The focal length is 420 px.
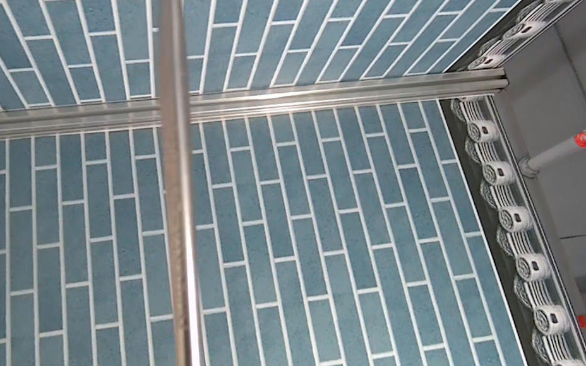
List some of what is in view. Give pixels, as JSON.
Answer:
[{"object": "orange-handled screwdriver", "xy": [177, 187]}]

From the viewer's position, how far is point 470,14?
69.0cm

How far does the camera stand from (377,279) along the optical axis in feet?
2.347

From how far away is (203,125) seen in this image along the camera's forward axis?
71.9 centimetres

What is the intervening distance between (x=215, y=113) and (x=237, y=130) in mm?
47

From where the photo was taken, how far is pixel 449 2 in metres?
0.655

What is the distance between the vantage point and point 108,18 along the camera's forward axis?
49.7 cm

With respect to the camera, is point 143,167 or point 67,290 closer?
point 67,290

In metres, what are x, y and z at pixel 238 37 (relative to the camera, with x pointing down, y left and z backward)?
(-0.187, 0.083, -0.598)

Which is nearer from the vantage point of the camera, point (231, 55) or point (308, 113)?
point (231, 55)

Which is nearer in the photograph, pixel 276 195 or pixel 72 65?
pixel 72 65

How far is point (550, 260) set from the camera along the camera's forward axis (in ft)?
2.656

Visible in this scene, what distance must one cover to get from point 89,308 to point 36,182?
21.2 cm

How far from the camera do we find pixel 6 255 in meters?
0.568

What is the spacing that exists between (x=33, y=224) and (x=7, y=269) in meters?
0.073

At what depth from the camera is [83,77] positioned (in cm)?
58.3

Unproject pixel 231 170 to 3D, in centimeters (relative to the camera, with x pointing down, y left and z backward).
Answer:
(-1.8, 11.1, -70.7)

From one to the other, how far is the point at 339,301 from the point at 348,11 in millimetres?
396
